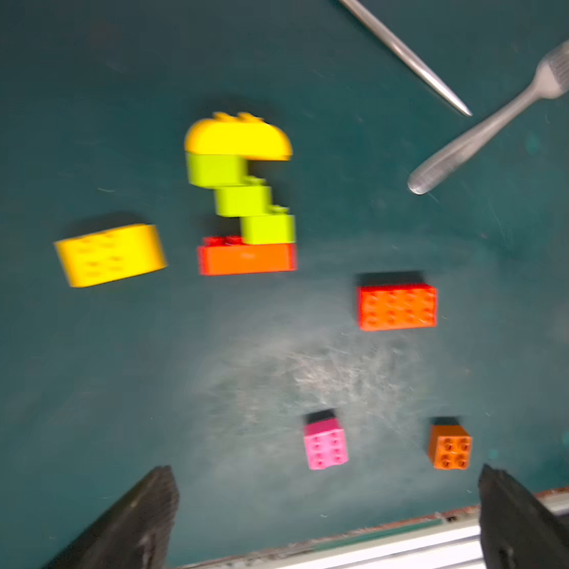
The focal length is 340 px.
The TCP must translate sideways to align with the half-built letter, by 6 cm to the left.
The fork lies roughly 32 cm from the fingertips.
The in-plane displacement between the gripper axis and the loose yellow rounded brick seen at (110, 255) amounts to 16 cm to the left and 0 cm up.
Along the tool axis, the loose long red brick seen at (396, 306) sits beyond the tool tip by 19 cm.
The lateral offset of the loose long red brick seen at (396, 306) from the gripper fingertips is 6 cm to the right.
Of the orange brick seen at (450, 446) and the pink brick seen at (325, 442), the one the claw is nearest to is the pink brick.
